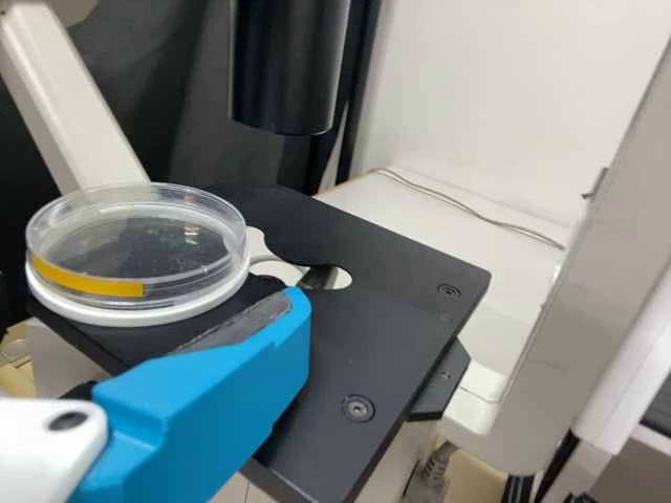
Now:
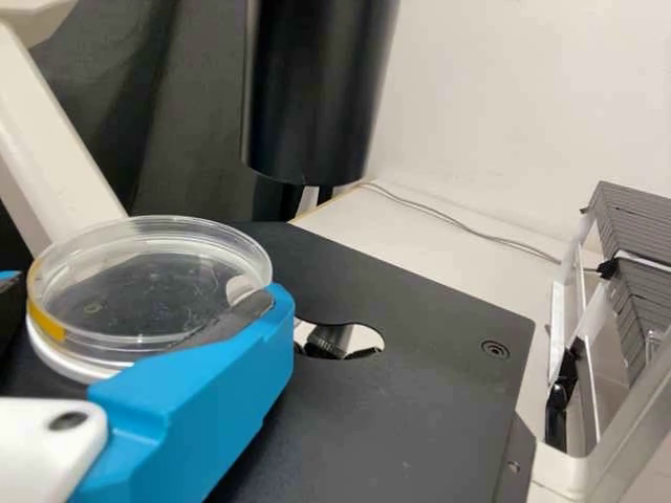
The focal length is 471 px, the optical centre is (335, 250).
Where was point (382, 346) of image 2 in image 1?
[350, 285]
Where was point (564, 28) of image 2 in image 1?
[576, 20]
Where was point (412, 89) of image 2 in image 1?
[428, 78]
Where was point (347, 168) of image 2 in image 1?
[312, 117]
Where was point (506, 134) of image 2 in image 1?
[518, 123]
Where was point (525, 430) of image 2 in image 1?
[463, 352]
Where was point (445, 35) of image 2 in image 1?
[460, 25]
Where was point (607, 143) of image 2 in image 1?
[616, 133]
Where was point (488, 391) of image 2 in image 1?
[433, 319]
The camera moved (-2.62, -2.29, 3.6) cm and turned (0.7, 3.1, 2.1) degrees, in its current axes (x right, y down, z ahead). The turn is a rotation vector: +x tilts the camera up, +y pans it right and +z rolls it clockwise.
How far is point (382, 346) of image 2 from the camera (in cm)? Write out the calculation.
In image 1: (350, 285)
Lens distortion: small
Corrected for the turn = (350, 285) rotated by (-0.7, -3.1, -2.1) degrees = (326, 291)
Shift in x = 326 − 382 = -56 px
Pixels from centre = 326 − 335 = -9 px
Depth = (focal length × move right − pixels from centre × move ahead) / shift = (471 × (-2.62) − (-9) × 3.6) / (-56) = (-1234.02 − (-32.4)) / (-56) = -1201.62 / (-56) = 21.5 cm
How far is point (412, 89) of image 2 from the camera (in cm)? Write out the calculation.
In image 1: (428, 78)
Lens distortion: small
Corrected for the turn = (428, 78) rotated by (-0.7, -3.1, -2.1) degrees = (395, 83)
Shift in x = 395 − 412 = -17 px
Pixels from centre = 395 − 335 = 60 px
Depth = (focal length × move right − pixels from centre × move ahead) / shift = (471 × (-2.62) − 60 × 3.6) / (-17) = (-1234.02 − 216) / (-17) = -1450.02 / (-17) = 85.3 cm
